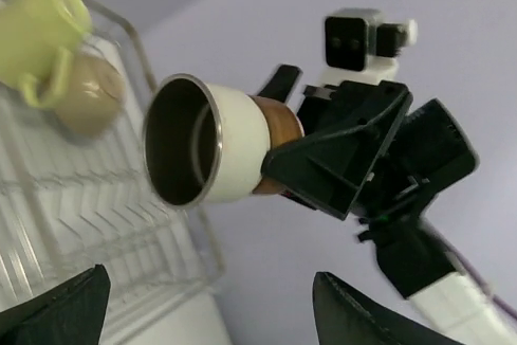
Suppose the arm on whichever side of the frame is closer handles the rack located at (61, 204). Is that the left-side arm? Yes
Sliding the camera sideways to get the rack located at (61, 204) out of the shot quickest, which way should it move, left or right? Right
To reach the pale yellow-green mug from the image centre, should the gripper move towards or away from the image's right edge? Away from
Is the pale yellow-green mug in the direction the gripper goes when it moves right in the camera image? No
